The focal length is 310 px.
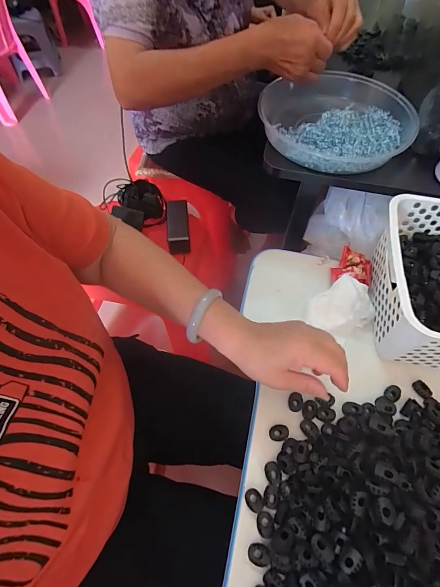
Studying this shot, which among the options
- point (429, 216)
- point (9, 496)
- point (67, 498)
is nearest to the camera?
point (9, 496)

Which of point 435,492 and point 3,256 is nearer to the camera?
point 3,256

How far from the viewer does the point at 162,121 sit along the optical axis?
75.5 centimetres

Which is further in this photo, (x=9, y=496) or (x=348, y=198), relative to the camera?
(x=348, y=198)

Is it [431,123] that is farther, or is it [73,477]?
[431,123]

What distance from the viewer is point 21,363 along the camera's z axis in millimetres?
261

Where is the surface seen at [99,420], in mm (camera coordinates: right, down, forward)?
(-125, 131, 325)

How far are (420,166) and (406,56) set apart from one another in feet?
1.134

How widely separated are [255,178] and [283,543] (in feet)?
2.410

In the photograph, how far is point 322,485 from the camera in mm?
321

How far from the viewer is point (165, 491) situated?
0.472 metres

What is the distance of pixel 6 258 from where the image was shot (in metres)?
0.260

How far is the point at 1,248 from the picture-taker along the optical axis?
25.5cm

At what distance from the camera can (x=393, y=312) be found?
0.366 m

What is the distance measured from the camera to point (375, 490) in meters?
0.296

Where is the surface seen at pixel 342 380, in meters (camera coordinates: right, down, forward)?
(0.125, 0.089, 0.322)

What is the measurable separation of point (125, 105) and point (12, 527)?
1.882ft

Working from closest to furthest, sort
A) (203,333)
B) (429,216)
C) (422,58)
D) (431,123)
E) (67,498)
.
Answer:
1. (67,498)
2. (203,333)
3. (429,216)
4. (431,123)
5. (422,58)

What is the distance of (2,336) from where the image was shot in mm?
247

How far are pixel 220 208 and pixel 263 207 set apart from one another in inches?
8.47

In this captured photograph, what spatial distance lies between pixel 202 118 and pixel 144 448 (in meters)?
0.712

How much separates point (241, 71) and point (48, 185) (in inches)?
14.37

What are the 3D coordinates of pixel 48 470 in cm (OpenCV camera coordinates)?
(-14.5, 14.9, 26.5)
